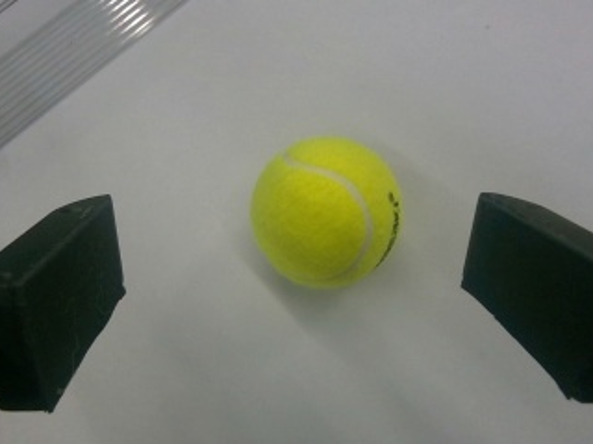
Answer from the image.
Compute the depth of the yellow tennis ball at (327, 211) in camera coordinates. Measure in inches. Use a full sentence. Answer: The camera is separated from the yellow tennis ball at (327, 211) by 6.0 inches.
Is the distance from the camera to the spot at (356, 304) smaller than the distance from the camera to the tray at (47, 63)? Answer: Yep
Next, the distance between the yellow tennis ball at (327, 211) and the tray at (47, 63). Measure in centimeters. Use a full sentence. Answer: The distance of the yellow tennis ball at (327, 211) from the tray at (47, 63) is about 29.7 centimeters.
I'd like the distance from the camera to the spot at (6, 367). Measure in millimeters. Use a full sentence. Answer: The spot at (6, 367) appears at a camera distance of 62 millimeters.
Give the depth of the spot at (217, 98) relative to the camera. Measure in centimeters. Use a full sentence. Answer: The distance between the lens and the spot at (217, 98) is 27.0 centimeters.
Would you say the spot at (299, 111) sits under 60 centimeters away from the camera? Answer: Yep
